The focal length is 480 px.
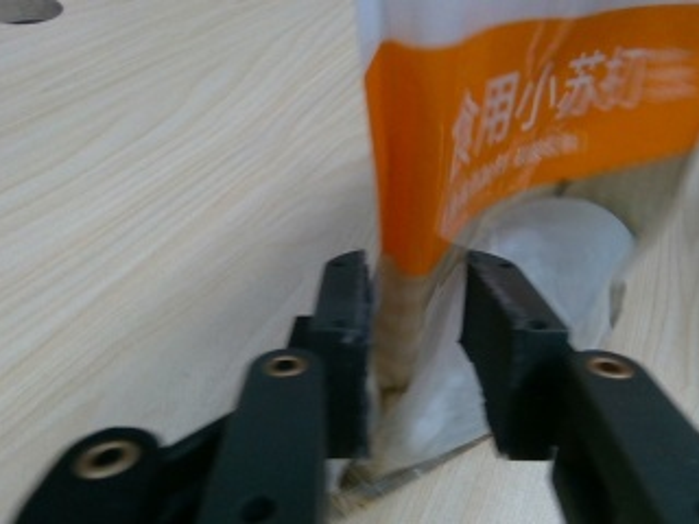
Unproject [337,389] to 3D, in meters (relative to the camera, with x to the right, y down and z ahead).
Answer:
(-0.002, 0.021, 0.078)

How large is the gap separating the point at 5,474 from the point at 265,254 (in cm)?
11.4

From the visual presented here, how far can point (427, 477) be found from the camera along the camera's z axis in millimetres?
156

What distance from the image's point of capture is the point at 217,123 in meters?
0.271

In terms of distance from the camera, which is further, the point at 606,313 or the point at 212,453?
the point at 606,313

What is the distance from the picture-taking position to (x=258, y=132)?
27.1cm

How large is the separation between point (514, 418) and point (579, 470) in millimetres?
13

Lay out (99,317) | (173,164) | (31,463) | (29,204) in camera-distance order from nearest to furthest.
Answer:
(31,463) → (99,317) → (29,204) → (173,164)

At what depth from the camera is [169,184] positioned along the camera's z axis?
0.234 meters

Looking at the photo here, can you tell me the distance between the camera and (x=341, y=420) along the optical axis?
8.0cm

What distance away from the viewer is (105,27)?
328 mm

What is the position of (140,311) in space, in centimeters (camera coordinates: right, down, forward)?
(-8.0, 1.9, 18.6)

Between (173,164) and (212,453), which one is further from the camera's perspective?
(173,164)

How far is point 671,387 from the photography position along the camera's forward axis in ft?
0.619

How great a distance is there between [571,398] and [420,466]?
0.103 meters

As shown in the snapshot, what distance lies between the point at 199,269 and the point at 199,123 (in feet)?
0.354

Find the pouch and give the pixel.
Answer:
(523, 108)

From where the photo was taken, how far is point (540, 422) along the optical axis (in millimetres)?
78
